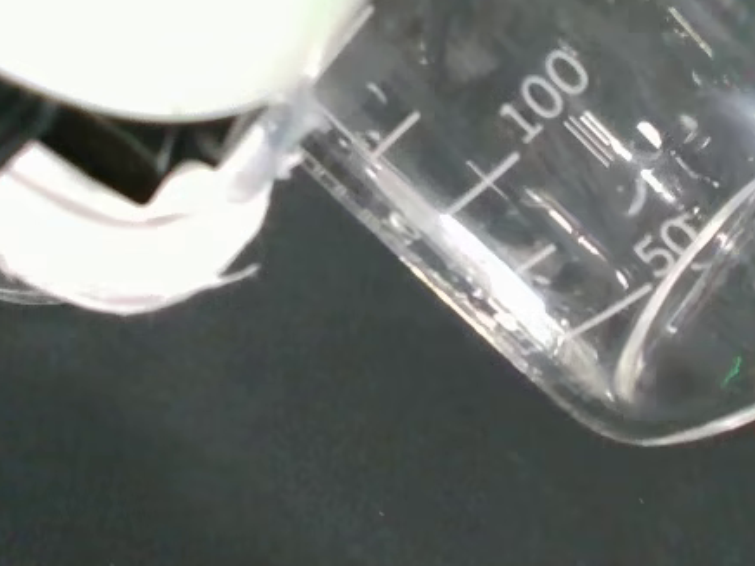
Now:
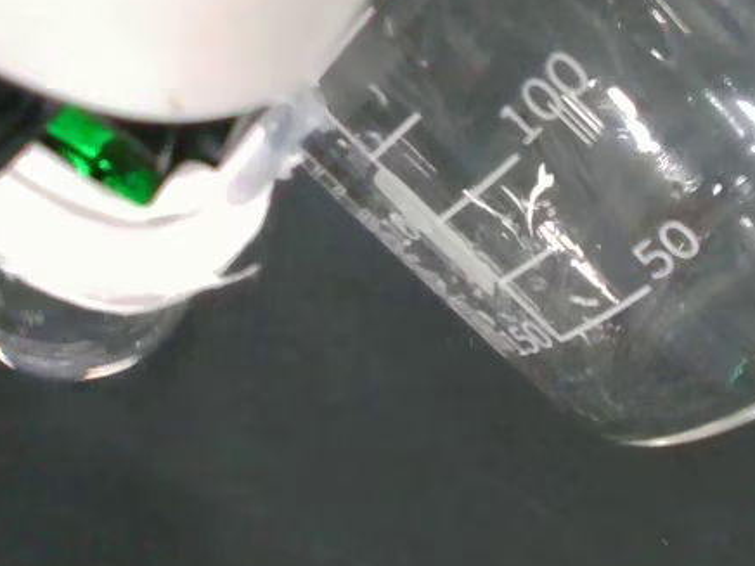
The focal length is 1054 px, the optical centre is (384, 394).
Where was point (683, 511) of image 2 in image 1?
[660, 472]
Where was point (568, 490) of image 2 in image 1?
[548, 446]
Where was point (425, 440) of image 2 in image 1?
[407, 389]
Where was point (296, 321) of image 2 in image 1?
[282, 260]
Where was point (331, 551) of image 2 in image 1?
[308, 497]
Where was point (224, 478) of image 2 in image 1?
[202, 418]
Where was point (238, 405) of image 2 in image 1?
[218, 345]
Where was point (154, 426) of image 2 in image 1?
[132, 362]
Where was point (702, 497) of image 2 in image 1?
[679, 459]
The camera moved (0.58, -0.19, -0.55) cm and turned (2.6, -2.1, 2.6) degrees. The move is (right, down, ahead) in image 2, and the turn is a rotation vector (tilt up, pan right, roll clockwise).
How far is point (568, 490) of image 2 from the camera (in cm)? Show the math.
Same point in image 1: (548, 446)
Lens distortion: small
Corrected for the turn = (548, 446) rotated by (-2.6, 2.1, -2.6) degrees = (592, 486)
Disparity in x = 592 - 568 = 24 px
Pixels from centre = 592 - 384 = 208 px
Depth = (focal length * move right - pixels from centre * move ahead) / disparity = (1054 * 0.58 - 208 * (-0.55)) / 24 = (611.32 - (-114.4)) / 24 = 725.72 / 24 = 30.2 cm
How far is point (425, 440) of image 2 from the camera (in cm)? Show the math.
Same point in image 1: (407, 389)
Lens distortion: small
Corrected for the turn = (407, 389) rotated by (-2.6, 2.1, -2.6) degrees = (447, 435)
Disparity in x = 447 - 425 = 22 px
Pixels from centre = 447 - 384 = 63 px
Depth = (focal length * move right - pixels from centre * move ahead) / disparity = (1054 * 0.58 - 63 * (-0.55)) / 22 = (611.32 - (-34.65)) / 22 = 645.97 / 22 = 29.4 cm
